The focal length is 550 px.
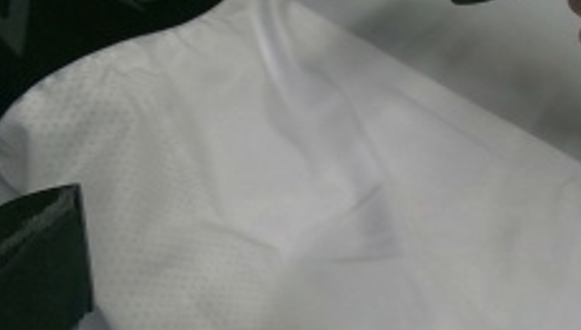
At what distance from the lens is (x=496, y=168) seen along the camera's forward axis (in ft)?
0.789

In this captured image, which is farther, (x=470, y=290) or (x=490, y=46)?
(x=490, y=46)

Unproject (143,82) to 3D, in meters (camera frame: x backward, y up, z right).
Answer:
(-0.168, 0.025, -0.044)

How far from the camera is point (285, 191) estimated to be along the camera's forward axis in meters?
0.196

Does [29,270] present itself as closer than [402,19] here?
Yes

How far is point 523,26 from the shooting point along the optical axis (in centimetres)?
32.8

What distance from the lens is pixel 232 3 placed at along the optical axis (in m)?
0.230

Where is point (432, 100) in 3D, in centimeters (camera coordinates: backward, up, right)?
(-25.8, 3.1, 6.7)

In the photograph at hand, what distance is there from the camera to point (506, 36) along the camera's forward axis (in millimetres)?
315

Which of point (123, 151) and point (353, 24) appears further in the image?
point (353, 24)

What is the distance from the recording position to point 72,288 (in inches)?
3.23

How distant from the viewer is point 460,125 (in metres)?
0.252

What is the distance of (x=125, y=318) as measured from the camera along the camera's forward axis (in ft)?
0.458

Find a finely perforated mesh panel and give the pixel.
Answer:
(191, 244)

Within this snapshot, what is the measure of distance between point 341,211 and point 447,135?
7.6 centimetres

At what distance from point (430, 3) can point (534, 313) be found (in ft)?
0.612

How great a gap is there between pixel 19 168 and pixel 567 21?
335 mm

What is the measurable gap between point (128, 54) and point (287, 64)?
0.284 ft
